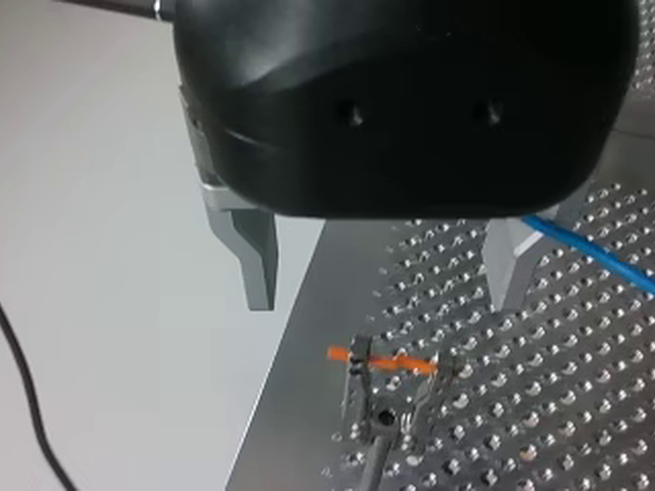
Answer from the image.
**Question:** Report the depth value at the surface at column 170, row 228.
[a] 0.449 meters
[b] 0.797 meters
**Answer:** a

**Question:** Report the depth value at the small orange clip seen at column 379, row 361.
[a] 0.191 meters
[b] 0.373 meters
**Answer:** a

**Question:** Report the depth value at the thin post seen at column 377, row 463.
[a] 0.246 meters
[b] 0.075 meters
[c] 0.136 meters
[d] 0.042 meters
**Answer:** a

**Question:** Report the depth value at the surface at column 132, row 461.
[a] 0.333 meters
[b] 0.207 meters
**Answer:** a

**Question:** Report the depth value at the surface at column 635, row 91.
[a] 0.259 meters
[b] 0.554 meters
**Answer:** b

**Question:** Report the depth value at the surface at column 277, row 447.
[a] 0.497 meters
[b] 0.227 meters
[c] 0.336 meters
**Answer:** c

